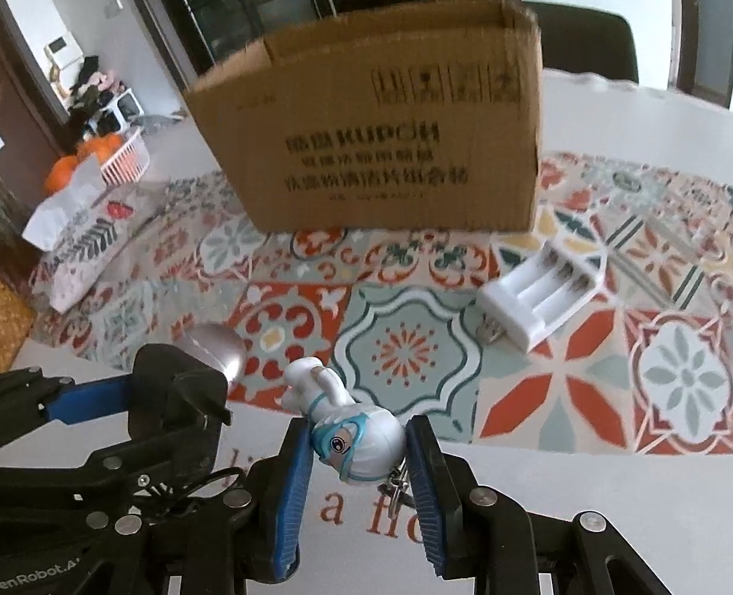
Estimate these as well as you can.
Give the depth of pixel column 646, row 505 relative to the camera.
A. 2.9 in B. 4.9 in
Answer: B
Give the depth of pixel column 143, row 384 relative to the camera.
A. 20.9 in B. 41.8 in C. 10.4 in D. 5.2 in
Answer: D
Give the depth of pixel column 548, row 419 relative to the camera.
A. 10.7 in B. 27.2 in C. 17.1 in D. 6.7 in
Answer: D
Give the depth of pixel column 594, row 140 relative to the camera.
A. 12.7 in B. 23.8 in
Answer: A
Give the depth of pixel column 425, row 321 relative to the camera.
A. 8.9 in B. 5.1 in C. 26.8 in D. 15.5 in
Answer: A
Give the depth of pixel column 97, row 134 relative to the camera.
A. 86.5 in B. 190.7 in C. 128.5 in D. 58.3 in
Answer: D
